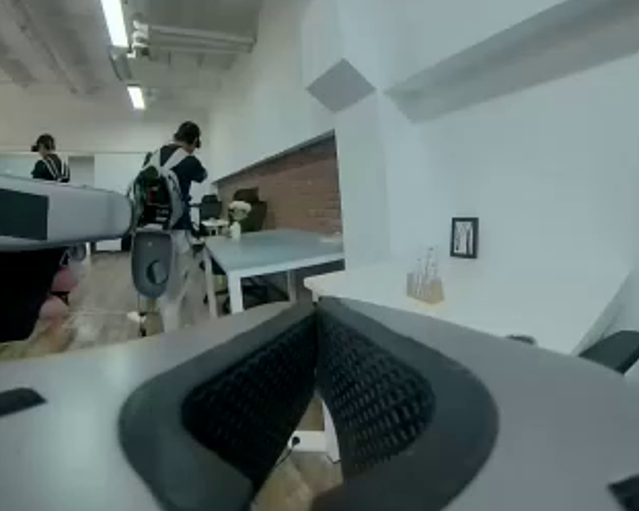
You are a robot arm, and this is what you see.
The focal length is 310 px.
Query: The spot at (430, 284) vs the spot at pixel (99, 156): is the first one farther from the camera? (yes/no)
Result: No.
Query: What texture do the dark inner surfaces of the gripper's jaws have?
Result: They have a bumpy, grid-like texture.
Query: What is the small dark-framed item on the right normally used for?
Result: It is normally used to display a picture or photo.
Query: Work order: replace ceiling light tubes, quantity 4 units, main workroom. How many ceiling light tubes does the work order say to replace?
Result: The work order says to replace 4 units.
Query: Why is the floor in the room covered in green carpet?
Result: It isn't; the floor looks like wood.
